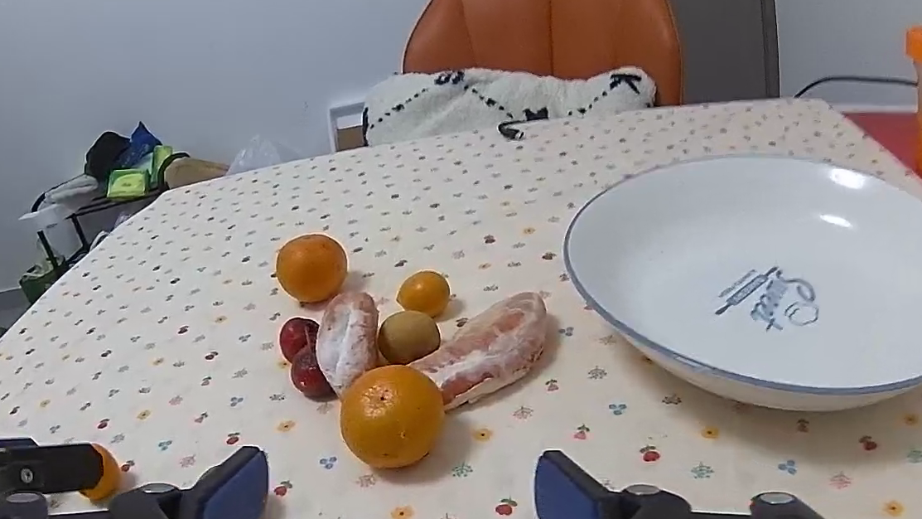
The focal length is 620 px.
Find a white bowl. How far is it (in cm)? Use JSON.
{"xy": [775, 281], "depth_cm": 26.4}
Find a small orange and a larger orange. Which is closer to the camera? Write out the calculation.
Small orange: pixel (310, 262), depth ≈ 34.1 cm
Larger orange: pixel (393, 412), depth ≈ 22.0 cm
Depths: 22.0 < 34.1
Closer: larger orange
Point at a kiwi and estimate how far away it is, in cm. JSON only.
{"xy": [407, 337], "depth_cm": 27.7}
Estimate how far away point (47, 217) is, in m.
1.893
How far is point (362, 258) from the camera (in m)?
0.394
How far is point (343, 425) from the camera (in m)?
0.229
